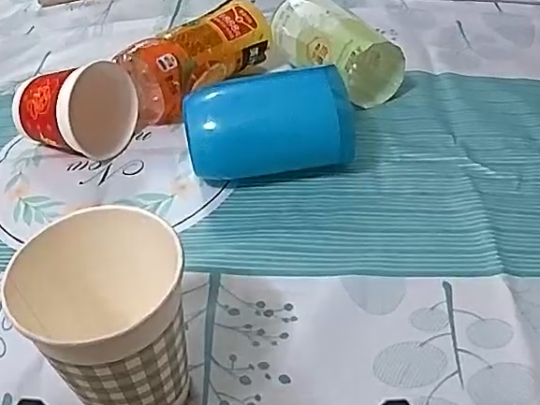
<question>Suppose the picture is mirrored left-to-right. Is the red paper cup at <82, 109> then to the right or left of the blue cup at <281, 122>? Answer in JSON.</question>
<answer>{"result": "right"}</answer>
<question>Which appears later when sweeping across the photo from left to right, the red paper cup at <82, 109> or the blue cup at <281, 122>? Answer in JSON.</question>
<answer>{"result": "the blue cup"}</answer>
